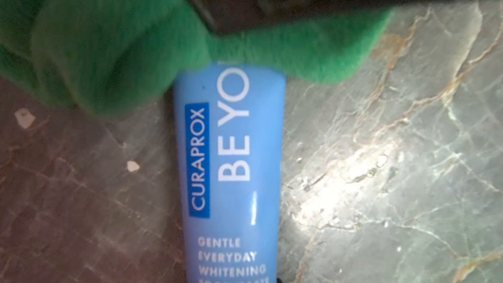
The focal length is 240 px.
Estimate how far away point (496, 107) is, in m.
0.091
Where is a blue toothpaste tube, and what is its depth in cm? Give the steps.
Location: (232, 172)
Opposite edges: (183, 218), (278, 218)
Apparent size = 278 - 183 = 95 px
Real size ~ 3.0 cm
Distance from the camera = focal length * real size / apparent size = 240 * 3.0 / 95 = 7.6 cm
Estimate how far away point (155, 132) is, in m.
0.092
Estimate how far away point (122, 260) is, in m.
0.097
